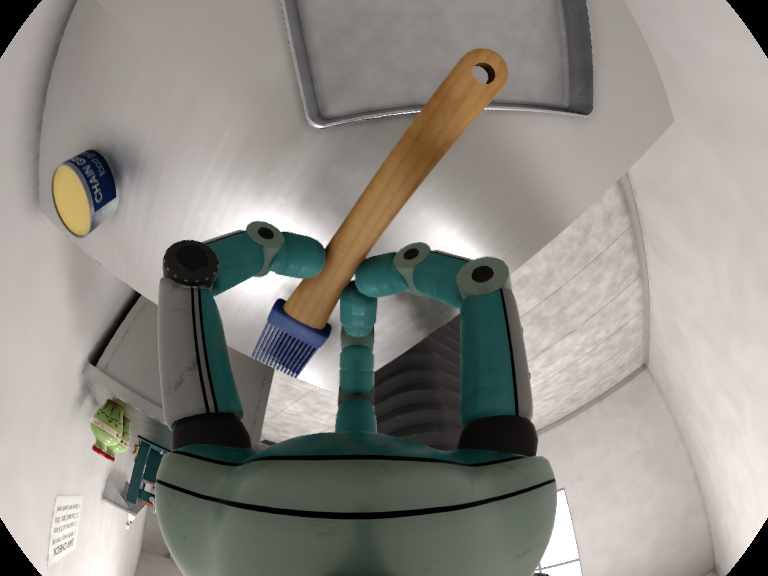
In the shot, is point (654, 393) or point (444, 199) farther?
point (654, 393)

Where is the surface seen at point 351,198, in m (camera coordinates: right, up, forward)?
(-0.025, 0.070, 0.203)

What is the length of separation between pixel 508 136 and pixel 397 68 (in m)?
0.098

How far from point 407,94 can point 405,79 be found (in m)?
0.011

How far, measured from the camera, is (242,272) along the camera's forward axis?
8.2 cm

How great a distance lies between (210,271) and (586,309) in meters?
2.210

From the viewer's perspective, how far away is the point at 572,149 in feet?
0.565

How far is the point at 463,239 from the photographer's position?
23.1 centimetres

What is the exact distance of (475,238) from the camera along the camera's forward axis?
23.0 centimetres

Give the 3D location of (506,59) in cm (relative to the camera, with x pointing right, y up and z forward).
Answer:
(8.7, 16.2, 12.9)

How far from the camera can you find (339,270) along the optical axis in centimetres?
11.9

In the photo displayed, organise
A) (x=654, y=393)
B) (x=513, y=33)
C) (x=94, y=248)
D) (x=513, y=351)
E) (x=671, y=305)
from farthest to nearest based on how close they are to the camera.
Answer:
1. (x=654, y=393)
2. (x=671, y=305)
3. (x=94, y=248)
4. (x=513, y=33)
5. (x=513, y=351)

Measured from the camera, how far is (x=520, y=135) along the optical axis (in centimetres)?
16.9

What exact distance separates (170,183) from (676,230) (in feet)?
5.435

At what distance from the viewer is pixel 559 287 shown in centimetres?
145.8

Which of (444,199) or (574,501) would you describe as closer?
(444,199)

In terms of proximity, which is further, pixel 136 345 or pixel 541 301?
pixel 541 301

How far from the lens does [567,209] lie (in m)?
0.210

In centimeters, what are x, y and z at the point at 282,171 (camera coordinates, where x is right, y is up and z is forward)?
(-7.8, 8.9, 18.4)

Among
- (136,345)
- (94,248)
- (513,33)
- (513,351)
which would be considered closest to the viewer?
(513,351)

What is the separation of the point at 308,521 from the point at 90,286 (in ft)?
2.705

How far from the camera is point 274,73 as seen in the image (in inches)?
5.29

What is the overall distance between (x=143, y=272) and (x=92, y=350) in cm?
72.2
